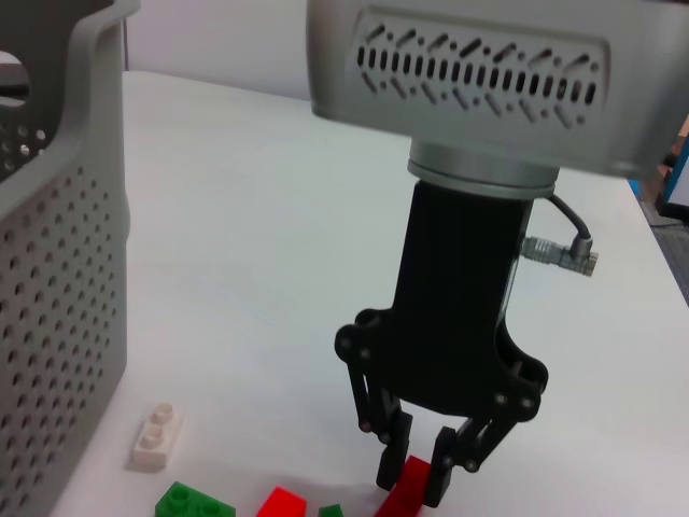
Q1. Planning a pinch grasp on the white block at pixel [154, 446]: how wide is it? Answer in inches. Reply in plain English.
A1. In reality, the white block at pixel [154, 446] is 0.6 inches wide.

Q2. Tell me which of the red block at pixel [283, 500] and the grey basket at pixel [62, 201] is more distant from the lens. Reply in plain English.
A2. When the red block at pixel [283, 500] and the grey basket at pixel [62, 201] are compared by camera distance, the farther is the red block.

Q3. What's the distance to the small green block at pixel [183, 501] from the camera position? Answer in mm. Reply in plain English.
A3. The camera sees the small green block at pixel [183, 501] at a depth of 283 millimetres.

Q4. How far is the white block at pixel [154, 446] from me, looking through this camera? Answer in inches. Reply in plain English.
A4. The estimated depth of the white block at pixel [154, 446] from the camera is 12.1 inches.

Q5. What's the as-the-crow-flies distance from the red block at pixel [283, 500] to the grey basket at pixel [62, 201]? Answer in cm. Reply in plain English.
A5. distance from the red block at pixel [283, 500] to the grey basket at pixel [62, 201] is roughly 15.0 centimetres

